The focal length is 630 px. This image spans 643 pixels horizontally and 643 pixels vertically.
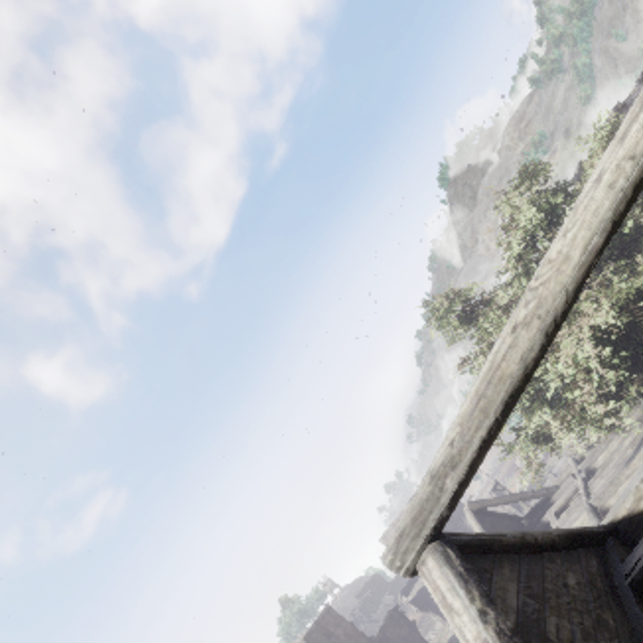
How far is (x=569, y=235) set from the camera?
555 centimetres

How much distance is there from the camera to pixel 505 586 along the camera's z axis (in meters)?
6.05

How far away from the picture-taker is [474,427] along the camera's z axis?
5.92 meters

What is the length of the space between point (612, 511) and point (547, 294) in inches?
240

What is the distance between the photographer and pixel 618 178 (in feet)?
17.6

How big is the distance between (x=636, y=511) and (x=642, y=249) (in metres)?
9.82

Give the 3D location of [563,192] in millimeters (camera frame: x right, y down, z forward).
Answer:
(7061, -3597, 18225)

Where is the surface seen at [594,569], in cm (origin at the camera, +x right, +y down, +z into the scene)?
(371, 334, 782)

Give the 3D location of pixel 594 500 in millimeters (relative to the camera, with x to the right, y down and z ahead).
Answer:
(10461, 6811, 22376)

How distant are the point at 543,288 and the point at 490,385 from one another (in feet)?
3.32

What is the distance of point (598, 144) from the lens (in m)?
17.1

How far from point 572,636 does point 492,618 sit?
132 centimetres

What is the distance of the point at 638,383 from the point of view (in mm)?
16009

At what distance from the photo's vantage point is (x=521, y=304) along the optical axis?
580 cm

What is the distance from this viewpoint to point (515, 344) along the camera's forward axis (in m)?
5.75

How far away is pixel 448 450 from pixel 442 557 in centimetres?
106

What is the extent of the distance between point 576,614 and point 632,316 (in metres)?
10.7

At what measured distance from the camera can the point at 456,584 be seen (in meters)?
5.48
